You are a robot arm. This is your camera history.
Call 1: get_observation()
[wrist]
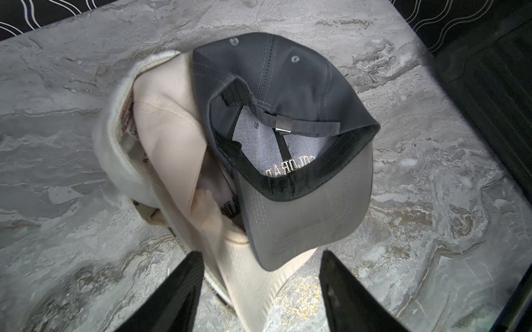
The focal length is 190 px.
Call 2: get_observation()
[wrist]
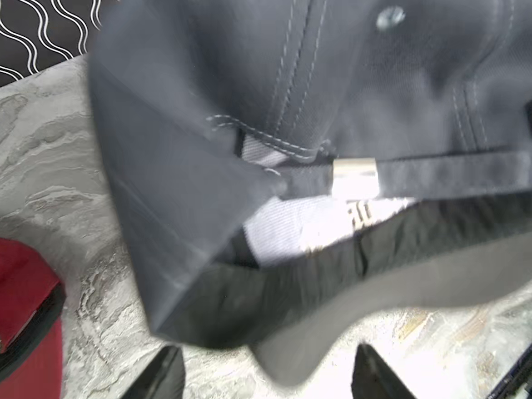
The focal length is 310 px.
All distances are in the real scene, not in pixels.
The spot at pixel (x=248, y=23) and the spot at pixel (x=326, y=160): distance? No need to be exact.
6 centimetres
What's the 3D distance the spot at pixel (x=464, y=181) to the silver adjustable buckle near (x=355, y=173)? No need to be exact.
5 centimetres
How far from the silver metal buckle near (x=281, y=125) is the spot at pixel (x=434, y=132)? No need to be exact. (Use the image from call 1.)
30 centimetres
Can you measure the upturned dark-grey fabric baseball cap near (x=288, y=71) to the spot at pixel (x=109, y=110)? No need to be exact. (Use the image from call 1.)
16 centimetres
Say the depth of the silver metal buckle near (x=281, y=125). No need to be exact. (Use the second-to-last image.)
23 centimetres
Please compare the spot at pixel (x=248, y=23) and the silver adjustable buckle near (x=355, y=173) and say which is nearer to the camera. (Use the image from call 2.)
the spot at pixel (x=248, y=23)
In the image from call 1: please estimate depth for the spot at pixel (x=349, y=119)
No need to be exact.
22 centimetres
